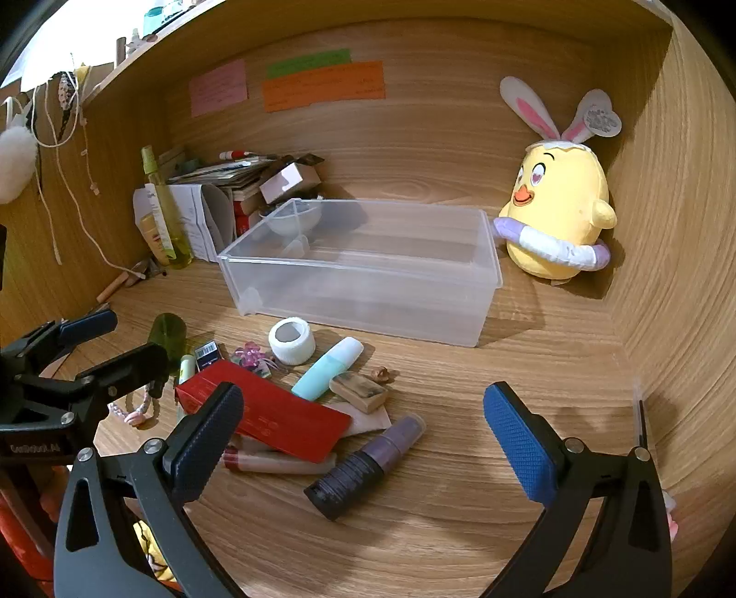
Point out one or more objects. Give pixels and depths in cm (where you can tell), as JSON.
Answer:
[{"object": "yellow plush chick", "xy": [559, 216], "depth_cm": 23.5}, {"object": "clear plastic bin", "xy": [368, 295]}]

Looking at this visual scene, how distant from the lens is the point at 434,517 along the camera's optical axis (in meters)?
0.135

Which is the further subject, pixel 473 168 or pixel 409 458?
pixel 473 168

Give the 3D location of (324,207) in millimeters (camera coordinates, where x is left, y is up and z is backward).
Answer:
(50, 131, -360)

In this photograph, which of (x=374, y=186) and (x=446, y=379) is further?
(x=374, y=186)

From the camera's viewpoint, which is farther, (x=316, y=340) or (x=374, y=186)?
(x=374, y=186)

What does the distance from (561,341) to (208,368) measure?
32.7cm

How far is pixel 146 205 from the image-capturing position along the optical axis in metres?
0.373

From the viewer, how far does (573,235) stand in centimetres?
23.1

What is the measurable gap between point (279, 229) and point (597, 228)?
382mm

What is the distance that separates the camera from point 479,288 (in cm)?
19.9

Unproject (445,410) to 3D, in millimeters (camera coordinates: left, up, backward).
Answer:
(-62, -78, -198)

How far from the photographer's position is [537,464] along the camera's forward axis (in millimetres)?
63

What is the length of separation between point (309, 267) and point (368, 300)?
56mm

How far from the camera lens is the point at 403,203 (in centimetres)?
32.9

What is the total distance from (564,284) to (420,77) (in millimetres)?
346

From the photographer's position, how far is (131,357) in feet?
0.323

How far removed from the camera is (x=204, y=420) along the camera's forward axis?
7.8 cm
